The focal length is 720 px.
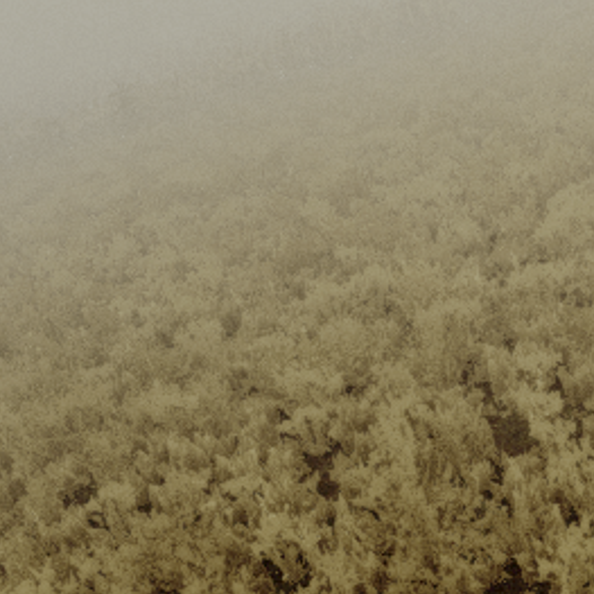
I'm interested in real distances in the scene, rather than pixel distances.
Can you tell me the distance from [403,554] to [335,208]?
8.27m

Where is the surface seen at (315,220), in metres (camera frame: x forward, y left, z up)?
(10.81, -0.27, 1.04)

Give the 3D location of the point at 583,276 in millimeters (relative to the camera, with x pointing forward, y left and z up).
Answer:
(6829, -2703, 154)

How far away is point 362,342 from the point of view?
6.76 metres

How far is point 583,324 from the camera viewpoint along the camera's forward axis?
6.33 meters

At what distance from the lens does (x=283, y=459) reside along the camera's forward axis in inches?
226

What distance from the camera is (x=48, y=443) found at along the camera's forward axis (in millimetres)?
7131

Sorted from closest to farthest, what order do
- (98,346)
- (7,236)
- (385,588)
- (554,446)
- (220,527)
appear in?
(385,588)
(220,527)
(554,446)
(98,346)
(7,236)

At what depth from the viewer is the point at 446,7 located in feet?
82.2

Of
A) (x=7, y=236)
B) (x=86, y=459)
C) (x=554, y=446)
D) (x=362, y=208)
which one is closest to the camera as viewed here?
(x=554, y=446)

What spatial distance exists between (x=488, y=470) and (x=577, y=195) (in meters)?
4.63

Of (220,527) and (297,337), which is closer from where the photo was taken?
(220,527)

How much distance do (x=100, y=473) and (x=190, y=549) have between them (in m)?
1.72

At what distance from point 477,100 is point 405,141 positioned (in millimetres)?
2166

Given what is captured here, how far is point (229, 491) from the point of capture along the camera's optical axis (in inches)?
234

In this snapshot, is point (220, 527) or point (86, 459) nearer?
point (220, 527)

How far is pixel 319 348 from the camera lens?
6.47m

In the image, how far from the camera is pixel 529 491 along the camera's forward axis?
14.6ft

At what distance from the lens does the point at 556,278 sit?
671 centimetres

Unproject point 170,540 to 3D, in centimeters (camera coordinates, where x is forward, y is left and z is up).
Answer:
(446, 81, -157)

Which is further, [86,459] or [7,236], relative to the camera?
[7,236]

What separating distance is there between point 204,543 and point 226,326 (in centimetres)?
484
